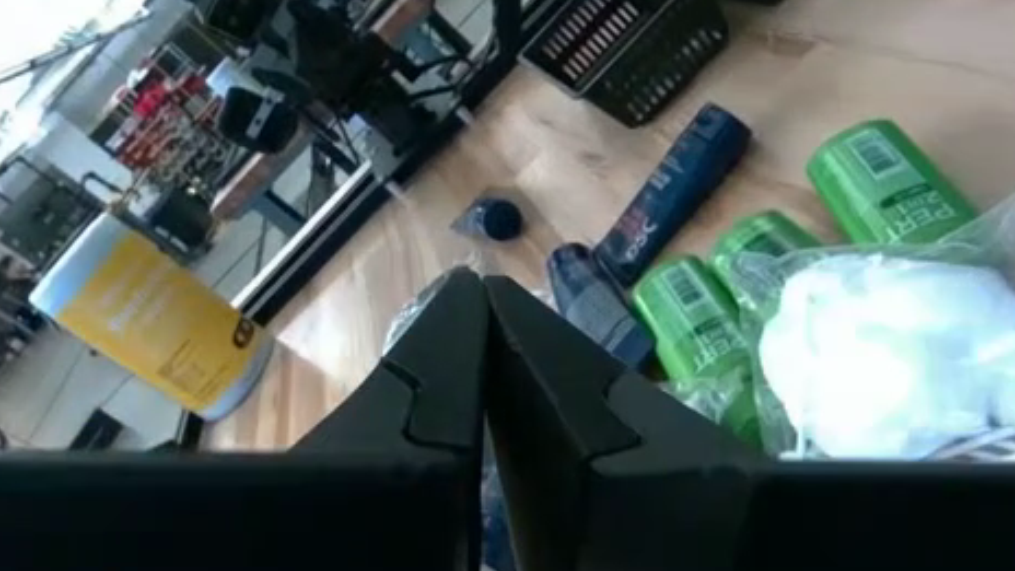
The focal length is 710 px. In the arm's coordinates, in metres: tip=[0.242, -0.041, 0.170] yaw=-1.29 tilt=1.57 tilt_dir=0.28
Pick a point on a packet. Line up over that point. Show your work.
Packet: at (932, 346)
Going straight down, the gripper lands: below the picture
Gap right in the picture ≈ 0.055 m
Gap up in the picture ≈ 0.058 m
Picture right, in the arm's axes = (cos(yaw), sin(yaw)) = (cos(-1.29), sin(-1.29)) = (0.277, -0.961)
Picture up, in the arm's axes = (-sin(yaw), cos(yaw)) = (0.961, 0.277)
Move = gap right * picture right + gap up * picture up = 0.055 * (0.277, -0.961) + 0.058 * (0.961, 0.277) = (0.071, -0.037) m
Goal = tip + move = (0.242, -0.041) + (0.071, -0.037) = (0.313, -0.078) m
Length of the move = sqrt(0.071^2 + (-0.037)^2) = 0.080 m
Lined up to begin with (within 0.02 m)? 0.080 >= 0.02, so no
